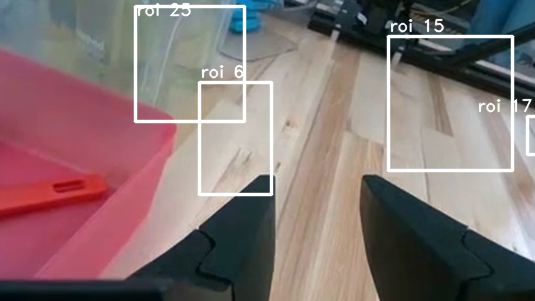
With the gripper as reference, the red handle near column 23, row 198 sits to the left.
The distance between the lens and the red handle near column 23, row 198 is 26.3 cm.
